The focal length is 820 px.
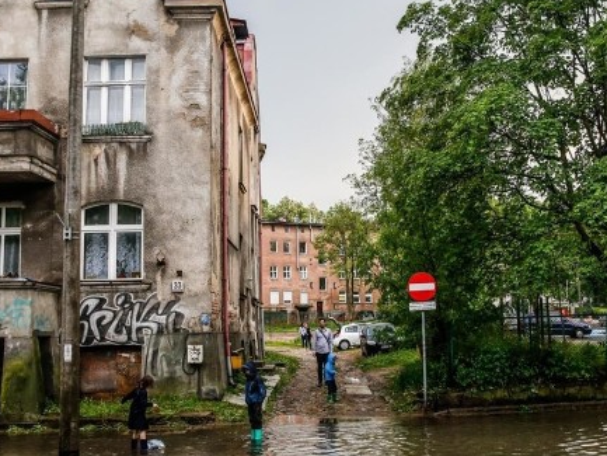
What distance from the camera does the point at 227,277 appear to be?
23278 millimetres

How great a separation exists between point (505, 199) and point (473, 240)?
55.1 inches

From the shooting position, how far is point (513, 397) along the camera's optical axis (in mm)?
19788

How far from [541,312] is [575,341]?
2767 mm

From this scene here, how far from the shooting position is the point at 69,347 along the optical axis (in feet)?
45.6

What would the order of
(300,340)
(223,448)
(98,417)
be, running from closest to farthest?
(223,448), (98,417), (300,340)

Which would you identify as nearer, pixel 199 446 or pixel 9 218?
pixel 199 446

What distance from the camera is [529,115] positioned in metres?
19.2

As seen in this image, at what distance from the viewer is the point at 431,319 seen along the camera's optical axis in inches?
887

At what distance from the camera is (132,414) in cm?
1505

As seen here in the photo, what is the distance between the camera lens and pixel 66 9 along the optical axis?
22.0m

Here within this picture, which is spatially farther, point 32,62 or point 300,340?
point 300,340

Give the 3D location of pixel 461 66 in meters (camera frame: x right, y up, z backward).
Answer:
(4.44, 4.52, -22.71)

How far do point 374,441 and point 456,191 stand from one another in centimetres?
752

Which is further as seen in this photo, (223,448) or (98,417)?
(98,417)

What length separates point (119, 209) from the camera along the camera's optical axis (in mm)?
21646

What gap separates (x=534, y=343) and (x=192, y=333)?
8.61 meters

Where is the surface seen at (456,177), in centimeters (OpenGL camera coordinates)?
(381, 125, -2025)

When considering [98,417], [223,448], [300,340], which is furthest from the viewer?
[300,340]

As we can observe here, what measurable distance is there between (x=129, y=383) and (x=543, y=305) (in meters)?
10.5

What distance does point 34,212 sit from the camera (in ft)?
70.0

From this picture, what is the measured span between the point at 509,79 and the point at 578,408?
26.6ft

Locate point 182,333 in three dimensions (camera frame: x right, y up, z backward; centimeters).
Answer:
(-297, -261, -2087)
